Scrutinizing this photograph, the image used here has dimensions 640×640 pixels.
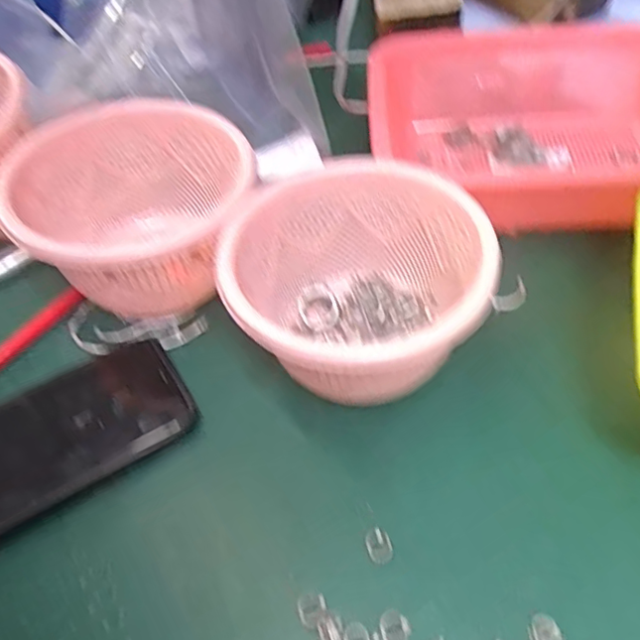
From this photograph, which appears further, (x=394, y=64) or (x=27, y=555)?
(x=394, y=64)

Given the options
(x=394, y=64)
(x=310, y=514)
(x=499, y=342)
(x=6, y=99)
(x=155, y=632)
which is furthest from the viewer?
(x=394, y=64)

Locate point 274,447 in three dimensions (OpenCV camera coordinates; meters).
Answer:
(-0.026, 0.073, 0.345)

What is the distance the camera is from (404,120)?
508mm

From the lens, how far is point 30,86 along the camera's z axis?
448 mm

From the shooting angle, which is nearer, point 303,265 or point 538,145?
point 303,265

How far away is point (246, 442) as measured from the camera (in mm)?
347

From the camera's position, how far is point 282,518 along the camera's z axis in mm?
323

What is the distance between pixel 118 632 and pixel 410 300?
0.248 metres

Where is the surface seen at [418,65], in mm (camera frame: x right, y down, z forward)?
(84, -216, 501)

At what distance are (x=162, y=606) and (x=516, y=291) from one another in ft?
0.937

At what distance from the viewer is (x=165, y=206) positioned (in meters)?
0.459

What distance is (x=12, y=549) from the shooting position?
316mm

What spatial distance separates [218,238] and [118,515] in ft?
0.516

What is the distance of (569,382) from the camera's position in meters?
0.357

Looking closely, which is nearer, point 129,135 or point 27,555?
point 27,555

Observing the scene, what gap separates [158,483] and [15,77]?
11.84 inches

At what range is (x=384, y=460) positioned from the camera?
339 mm

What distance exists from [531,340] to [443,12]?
375mm

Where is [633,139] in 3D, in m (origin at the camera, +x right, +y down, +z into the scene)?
(0.266, -0.154, 0.486)

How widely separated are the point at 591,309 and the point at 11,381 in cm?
38.8

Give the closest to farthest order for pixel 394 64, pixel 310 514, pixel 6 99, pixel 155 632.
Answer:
pixel 155 632, pixel 310 514, pixel 6 99, pixel 394 64

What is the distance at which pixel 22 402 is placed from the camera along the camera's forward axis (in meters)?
0.368
